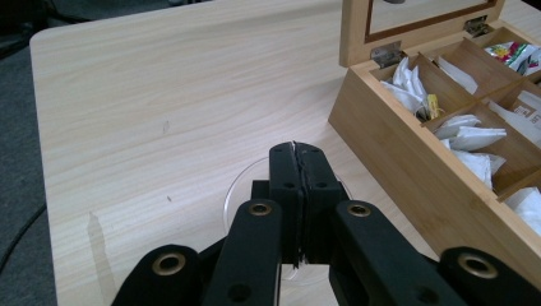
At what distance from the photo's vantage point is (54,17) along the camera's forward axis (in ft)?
4.525

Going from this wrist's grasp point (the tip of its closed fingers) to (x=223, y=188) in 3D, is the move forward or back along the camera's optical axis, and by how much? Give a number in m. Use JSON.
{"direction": "forward", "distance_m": 0.138}

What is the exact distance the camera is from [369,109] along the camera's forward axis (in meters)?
0.245

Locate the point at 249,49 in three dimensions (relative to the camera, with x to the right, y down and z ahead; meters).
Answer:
(-0.029, -0.140, 0.371)

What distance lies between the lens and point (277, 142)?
28.7 cm

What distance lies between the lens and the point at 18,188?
0.903 meters

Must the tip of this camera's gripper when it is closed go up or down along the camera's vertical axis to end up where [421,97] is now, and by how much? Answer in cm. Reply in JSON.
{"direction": "up", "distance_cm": 5.4}

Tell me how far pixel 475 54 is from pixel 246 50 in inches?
10.29

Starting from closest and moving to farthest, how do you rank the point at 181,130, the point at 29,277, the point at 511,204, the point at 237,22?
the point at 511,204, the point at 181,130, the point at 237,22, the point at 29,277

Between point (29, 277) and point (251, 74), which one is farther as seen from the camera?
point (29, 277)

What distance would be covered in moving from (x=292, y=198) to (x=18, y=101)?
146.0 centimetres

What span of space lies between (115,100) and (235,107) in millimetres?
131

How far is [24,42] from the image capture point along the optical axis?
4.212ft

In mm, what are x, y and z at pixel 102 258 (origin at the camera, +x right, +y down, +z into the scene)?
(-128, 80, 210)

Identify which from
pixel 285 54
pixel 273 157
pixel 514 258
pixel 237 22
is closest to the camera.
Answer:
pixel 273 157

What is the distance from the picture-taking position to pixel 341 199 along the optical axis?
82 millimetres

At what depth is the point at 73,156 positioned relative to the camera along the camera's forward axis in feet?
0.846

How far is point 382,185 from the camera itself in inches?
10.39

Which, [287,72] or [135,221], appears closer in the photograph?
[135,221]

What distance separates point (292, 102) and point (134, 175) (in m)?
0.183

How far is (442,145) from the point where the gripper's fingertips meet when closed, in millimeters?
148

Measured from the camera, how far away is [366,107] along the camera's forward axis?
246 millimetres

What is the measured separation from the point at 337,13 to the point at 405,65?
9.30 inches

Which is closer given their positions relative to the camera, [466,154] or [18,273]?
[466,154]

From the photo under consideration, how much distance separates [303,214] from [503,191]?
192 mm

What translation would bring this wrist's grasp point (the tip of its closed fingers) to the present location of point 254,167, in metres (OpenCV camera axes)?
(-0.025, 0.006, 0.153)

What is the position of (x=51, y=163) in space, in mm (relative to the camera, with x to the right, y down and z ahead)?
(-201, 10, 252)
